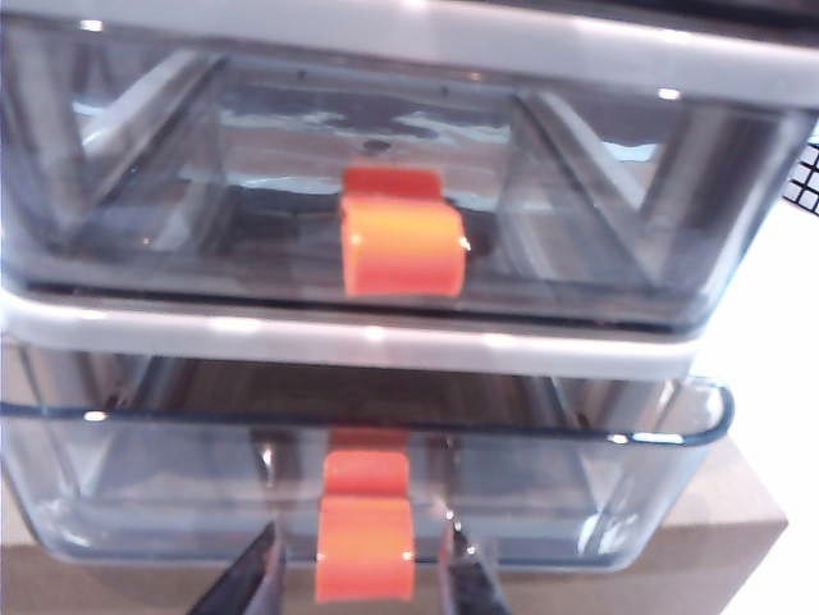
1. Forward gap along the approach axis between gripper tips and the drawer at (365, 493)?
I'd say 0.017 m.
